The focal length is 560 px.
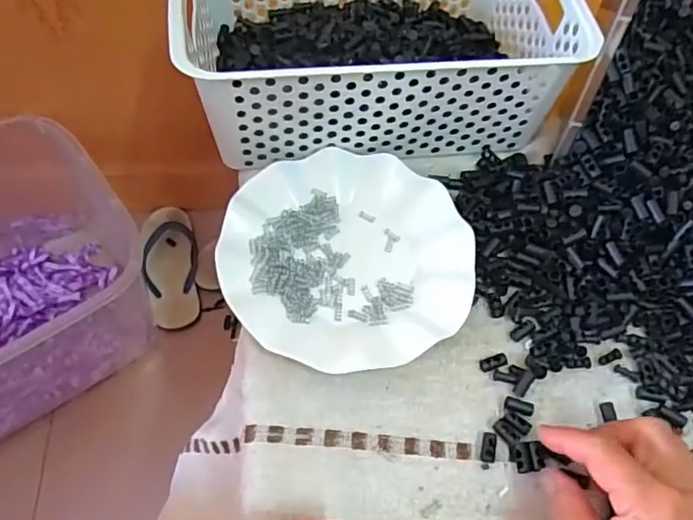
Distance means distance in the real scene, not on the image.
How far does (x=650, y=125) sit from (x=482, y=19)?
0.223 m

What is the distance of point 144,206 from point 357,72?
701mm

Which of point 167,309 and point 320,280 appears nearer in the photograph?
point 320,280

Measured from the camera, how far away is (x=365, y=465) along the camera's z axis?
0.356 meters

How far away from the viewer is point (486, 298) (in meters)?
0.419

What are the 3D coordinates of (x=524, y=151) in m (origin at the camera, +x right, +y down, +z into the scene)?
(0.153, -0.093, 0.486)

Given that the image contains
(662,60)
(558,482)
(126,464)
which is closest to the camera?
(558,482)

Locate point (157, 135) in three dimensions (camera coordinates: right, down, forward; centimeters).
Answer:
(-29.4, -19.4, 87.8)

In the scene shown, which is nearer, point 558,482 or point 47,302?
point 558,482

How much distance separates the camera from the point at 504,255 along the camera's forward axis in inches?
17.34

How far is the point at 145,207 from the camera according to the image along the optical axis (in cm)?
99.2

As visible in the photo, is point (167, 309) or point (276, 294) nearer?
point (276, 294)

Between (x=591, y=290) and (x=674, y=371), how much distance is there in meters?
0.076

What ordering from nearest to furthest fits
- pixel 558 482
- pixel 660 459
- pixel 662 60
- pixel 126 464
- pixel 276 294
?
pixel 660 459, pixel 558 482, pixel 276 294, pixel 662 60, pixel 126 464

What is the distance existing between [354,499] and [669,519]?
0.170 meters

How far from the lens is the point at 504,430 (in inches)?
14.54

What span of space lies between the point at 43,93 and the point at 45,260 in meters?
0.290

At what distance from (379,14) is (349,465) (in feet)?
1.299

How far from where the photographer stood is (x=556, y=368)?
394mm

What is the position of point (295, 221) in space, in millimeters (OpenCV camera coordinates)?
(-40, -30, 435)

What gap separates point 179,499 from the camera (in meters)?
0.466

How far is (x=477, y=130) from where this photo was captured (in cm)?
46.0

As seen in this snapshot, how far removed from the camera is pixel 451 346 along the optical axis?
1.314ft
